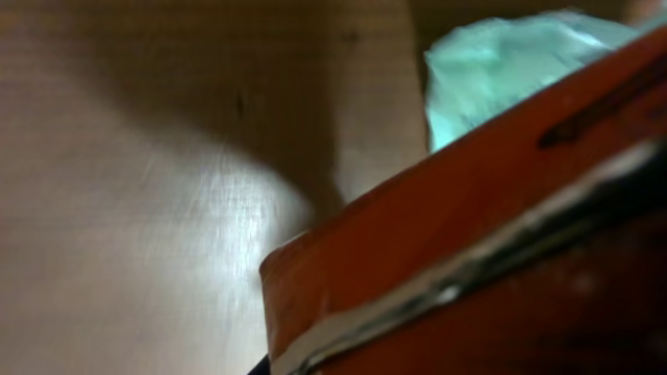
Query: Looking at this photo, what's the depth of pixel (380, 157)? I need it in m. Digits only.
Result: 0.117
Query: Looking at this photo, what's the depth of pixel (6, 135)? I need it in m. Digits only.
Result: 0.092
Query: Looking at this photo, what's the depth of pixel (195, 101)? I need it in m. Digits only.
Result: 0.097
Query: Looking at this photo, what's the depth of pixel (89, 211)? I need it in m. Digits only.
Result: 0.106
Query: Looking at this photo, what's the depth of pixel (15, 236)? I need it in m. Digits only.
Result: 0.105
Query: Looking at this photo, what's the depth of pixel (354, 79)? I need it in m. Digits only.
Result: 0.103
